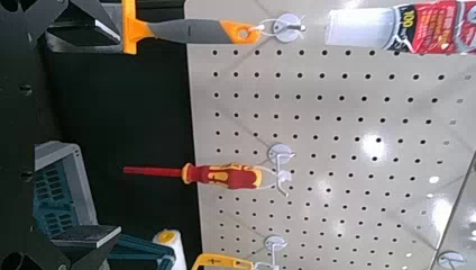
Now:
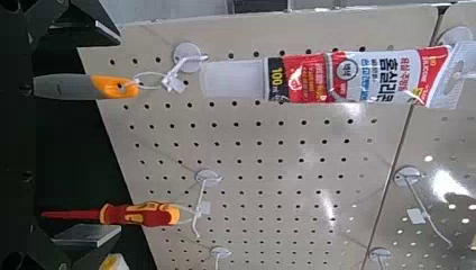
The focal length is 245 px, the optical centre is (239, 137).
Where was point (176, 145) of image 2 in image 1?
[256, 116]
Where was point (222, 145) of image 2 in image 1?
[302, 119]
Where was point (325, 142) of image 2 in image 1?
[405, 121]
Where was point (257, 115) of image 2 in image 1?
[342, 89]
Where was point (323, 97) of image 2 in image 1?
[445, 46]
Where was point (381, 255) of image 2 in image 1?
[452, 261]
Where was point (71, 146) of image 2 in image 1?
[149, 115]
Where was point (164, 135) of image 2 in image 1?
[246, 105]
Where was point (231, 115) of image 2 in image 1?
[317, 87]
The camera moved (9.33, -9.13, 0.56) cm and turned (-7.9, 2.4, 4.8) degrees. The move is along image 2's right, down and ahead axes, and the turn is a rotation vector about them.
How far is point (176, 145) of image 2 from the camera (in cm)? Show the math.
In image 1: (256, 116)
Lens distortion: small
With the camera's turn undone = (256, 116) rotated by (7.9, -2.4, -4.8) degrees = (243, 80)
Disparity in x = 243 − 176 = 67 px
Pixels from centre = 243 − 239 = 4 px
Depth = (focal length × move right − pixels from centre × move ahead) / disparity = (245 × 9.33 − 4 × 0.56) / 67 = (2285.85 − 2.24) / 67 = 2283.61 / 67 = 34.1 cm
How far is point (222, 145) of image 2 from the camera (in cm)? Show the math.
In image 1: (302, 119)
Lens distortion: small
With the camera's turn undone = (302, 119) rotated by (7.9, -2.4, -4.8) degrees = (289, 80)
Disparity in x = 289 − 222 = 67 px
Pixels from centre = 289 − 239 = 50 px
Depth = (focal length × move right − pixels from centre × move ahead) / disparity = (245 × 9.33 − 50 × 0.56) / 67 = (2285.85 − 28) / 67 = 2257.85 / 67 = 33.7 cm
